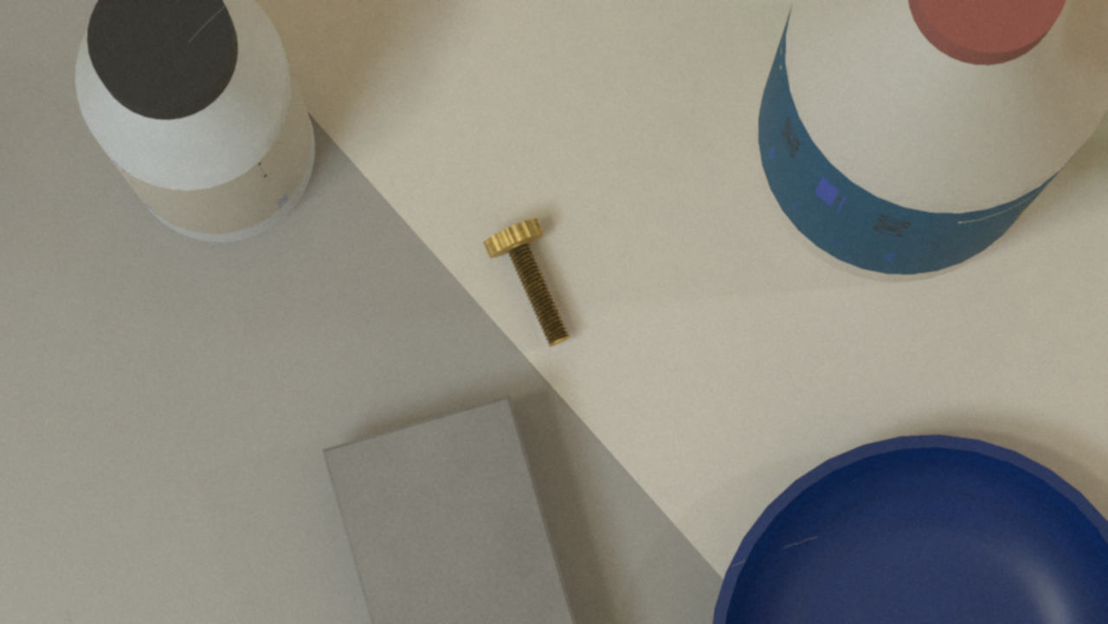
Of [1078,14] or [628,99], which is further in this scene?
[628,99]

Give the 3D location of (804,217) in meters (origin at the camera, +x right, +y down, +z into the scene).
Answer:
(0.058, -0.022, 0.864)

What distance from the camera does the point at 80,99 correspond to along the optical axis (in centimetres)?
80.1

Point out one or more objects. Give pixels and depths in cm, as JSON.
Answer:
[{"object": "bottle", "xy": [197, 112], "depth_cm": 77.2}]

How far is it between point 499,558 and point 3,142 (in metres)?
0.162

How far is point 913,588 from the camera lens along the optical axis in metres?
0.887

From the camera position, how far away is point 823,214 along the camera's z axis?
0.842 m

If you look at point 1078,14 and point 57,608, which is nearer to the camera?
point 1078,14

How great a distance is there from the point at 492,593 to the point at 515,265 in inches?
3.22

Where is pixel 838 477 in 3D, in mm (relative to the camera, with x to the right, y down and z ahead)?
(67, 39, 876)

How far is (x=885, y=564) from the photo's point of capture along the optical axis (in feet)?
2.912

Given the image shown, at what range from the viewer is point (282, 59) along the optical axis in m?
0.804

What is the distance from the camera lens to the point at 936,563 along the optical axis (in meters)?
0.888

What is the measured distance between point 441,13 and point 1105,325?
179 millimetres

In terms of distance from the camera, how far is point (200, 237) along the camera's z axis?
894 millimetres

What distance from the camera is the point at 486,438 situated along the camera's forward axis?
2.845 feet

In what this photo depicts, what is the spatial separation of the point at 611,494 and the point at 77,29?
173 millimetres
